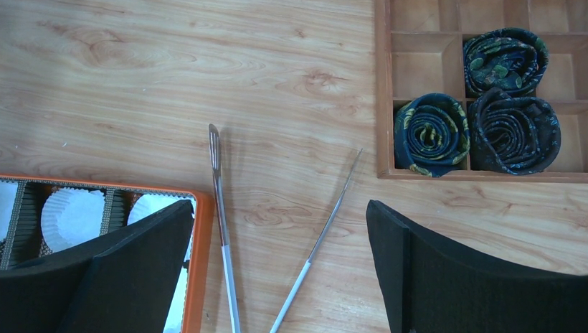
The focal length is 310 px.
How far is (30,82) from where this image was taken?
412 mm

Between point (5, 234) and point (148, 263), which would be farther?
point (5, 234)

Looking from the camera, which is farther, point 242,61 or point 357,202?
point 242,61

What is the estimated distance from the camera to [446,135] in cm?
35.2

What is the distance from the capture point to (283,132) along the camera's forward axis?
0.399 meters

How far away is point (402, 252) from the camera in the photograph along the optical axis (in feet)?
0.336

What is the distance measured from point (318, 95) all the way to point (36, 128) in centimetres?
37.6

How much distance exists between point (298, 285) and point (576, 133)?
395 millimetres

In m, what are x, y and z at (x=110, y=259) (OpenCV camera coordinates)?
(-0.049, 0.025, 0.082)

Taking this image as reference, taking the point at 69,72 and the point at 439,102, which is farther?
the point at 69,72

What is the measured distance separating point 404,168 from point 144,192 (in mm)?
299

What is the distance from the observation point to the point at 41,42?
1.383 feet

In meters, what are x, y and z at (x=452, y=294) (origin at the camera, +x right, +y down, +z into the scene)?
(0.037, 0.030, 0.072)

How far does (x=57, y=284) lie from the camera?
6.3cm

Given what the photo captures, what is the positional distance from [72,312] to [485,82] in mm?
395

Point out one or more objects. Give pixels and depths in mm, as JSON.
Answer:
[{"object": "wooden organiser", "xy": [419, 82], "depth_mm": 404}]

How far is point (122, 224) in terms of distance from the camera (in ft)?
1.187

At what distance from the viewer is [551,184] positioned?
1.263 feet
